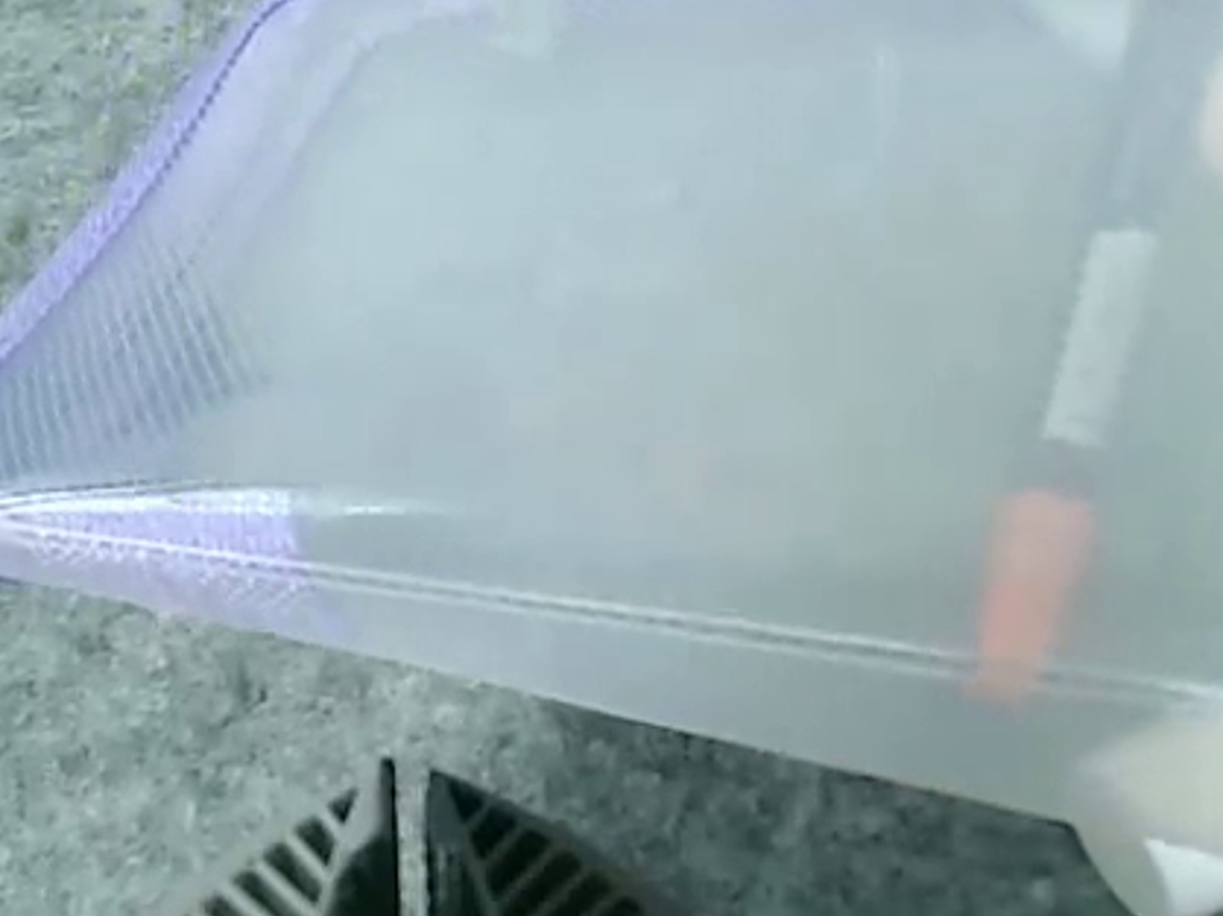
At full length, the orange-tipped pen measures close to 2.6cm.
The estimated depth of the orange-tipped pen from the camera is 16.0cm.
